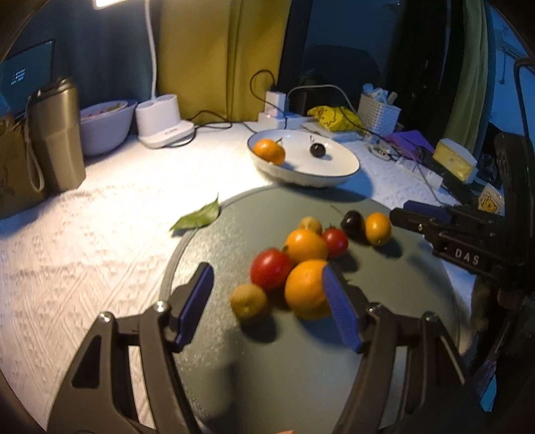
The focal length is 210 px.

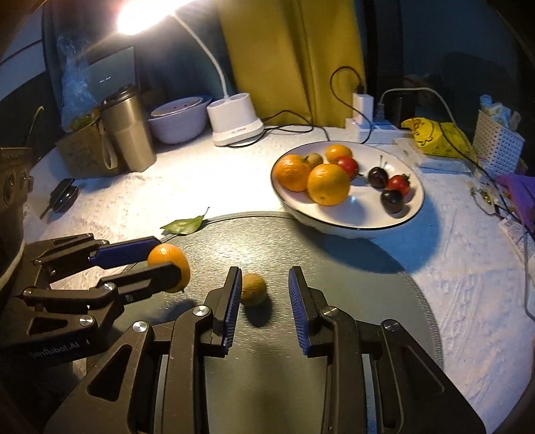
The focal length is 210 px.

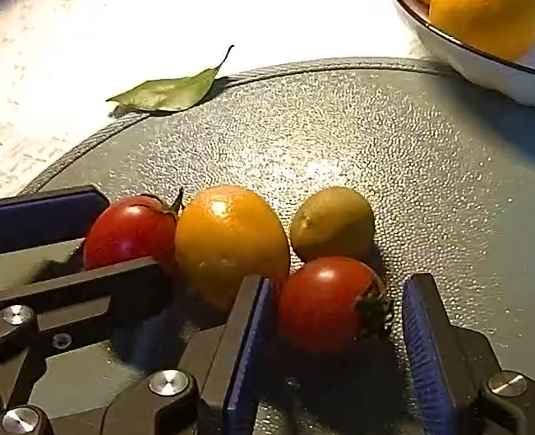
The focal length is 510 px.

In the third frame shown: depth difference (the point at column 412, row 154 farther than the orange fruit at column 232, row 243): 3.6 centimeters
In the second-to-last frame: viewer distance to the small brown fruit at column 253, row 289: 13.9 centimeters
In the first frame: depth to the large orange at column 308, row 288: 12.1 centimeters
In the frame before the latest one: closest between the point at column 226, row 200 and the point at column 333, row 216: The point at column 333, row 216
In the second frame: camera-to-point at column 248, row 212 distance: 22.9 centimeters
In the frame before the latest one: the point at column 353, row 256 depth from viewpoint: 17.0 centimeters
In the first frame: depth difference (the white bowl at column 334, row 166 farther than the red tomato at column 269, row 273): 18.2 centimeters
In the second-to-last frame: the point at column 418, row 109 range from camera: 26.5 centimeters
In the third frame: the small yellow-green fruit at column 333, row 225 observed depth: 14.0 centimeters
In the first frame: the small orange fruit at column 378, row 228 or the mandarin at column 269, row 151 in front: The small orange fruit
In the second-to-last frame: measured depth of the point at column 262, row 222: 21.4 centimeters
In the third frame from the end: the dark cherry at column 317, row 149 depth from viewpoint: 32.4 centimeters
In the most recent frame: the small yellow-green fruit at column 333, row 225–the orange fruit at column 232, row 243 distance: 2.8 centimeters
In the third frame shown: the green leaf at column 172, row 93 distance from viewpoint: 22.2 centimeters
